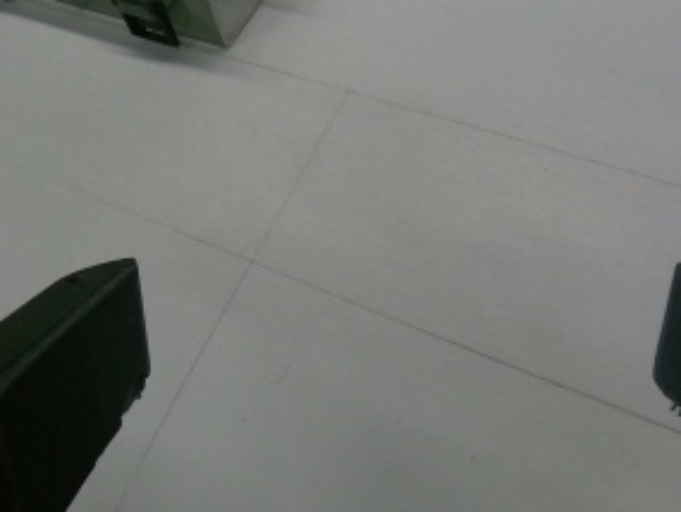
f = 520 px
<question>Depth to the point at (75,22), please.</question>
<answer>About 28.0 cm</answer>
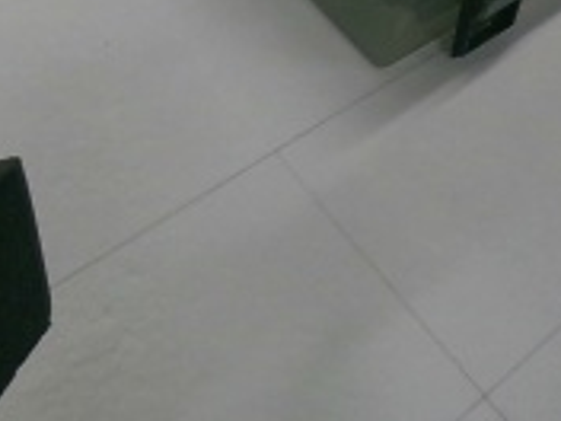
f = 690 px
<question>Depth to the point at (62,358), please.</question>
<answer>About 17.5 cm</answer>
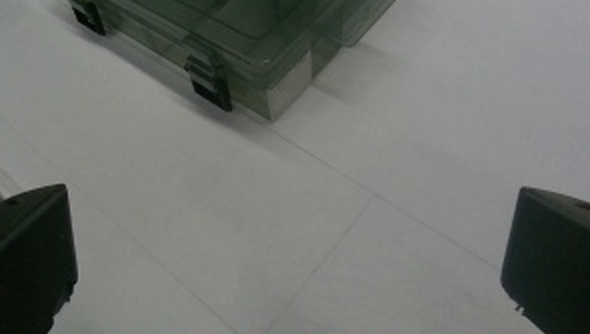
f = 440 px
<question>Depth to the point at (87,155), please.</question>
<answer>About 24.2 cm</answer>
